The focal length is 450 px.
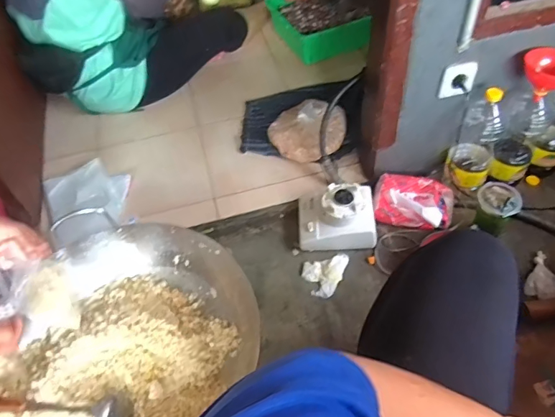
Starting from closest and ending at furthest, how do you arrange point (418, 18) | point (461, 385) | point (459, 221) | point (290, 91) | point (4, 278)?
1. point (461, 385)
2. point (4, 278)
3. point (418, 18)
4. point (459, 221)
5. point (290, 91)

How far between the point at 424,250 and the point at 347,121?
80.7 cm

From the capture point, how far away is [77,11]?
1204 mm

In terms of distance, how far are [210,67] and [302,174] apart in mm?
623

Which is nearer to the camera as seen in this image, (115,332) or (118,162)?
(115,332)

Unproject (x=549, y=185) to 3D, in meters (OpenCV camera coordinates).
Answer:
(0.718, -0.060, 1.147)

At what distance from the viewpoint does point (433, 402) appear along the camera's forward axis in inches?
13.73

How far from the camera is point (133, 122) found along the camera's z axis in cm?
140.8

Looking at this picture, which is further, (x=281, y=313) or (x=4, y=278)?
(x=281, y=313)

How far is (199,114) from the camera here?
140.9 cm

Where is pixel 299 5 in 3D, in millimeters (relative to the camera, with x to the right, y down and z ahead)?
(75, -677, 1495)

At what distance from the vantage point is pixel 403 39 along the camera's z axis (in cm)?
87.1

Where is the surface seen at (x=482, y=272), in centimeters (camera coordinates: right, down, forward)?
(22.6, 7.0, 48.1)

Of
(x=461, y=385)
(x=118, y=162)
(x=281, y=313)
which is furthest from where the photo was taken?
(x=118, y=162)

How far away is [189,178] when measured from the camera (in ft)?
3.99

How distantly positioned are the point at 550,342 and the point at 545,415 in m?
0.16

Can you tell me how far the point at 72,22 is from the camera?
47.74 inches

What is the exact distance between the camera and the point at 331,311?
998mm

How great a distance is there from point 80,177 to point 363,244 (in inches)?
30.40

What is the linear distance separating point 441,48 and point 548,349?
2.182 ft

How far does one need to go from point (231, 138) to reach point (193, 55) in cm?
30.6

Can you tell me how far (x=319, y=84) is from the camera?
1.43m

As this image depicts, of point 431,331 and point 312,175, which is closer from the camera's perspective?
point 431,331
